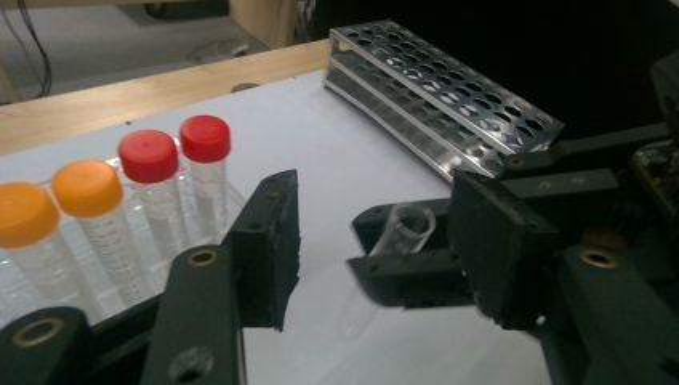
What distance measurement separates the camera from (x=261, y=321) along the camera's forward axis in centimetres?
8.0

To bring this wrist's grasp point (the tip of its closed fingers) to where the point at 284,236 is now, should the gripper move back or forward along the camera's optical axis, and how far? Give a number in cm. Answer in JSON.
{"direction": "back", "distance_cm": 2.5}

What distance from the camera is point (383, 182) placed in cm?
34.2

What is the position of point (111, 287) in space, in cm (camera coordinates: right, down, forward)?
(-10.7, 4.5, 16.3)

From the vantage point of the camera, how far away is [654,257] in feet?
0.35

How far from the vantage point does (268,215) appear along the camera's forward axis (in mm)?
80

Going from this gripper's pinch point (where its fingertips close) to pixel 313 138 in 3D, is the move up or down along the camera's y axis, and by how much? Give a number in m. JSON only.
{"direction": "up", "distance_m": 0.059}

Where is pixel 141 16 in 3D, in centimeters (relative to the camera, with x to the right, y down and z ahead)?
(-110.2, -98.1, 192.6)

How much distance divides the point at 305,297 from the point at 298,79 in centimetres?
29.4

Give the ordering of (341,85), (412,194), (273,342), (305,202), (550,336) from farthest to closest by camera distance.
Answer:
(341,85) → (412,194) → (305,202) → (273,342) → (550,336)

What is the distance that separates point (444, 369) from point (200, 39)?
6.820ft

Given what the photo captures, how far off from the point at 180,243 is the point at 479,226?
5.84 inches

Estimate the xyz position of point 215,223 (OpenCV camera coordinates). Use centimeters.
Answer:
(-6.6, 1.7, 18.6)

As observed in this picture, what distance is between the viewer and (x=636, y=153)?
0.12 m

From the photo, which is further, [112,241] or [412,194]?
[412,194]

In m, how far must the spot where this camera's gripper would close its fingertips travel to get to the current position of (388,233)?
0.03

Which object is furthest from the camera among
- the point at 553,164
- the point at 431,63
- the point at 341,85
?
the point at 341,85

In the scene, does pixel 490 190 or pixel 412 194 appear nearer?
pixel 490 190

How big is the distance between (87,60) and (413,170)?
1.78 meters

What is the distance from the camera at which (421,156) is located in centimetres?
36.4

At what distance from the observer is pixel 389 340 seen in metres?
0.23

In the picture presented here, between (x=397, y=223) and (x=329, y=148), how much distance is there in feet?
0.79

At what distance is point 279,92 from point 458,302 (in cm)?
35.2

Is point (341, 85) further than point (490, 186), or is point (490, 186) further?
point (341, 85)

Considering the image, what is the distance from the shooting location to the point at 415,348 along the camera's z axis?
23.4 centimetres

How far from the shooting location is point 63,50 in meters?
1.56

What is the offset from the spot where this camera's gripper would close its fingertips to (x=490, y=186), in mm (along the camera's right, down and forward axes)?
(28, -3, -24)
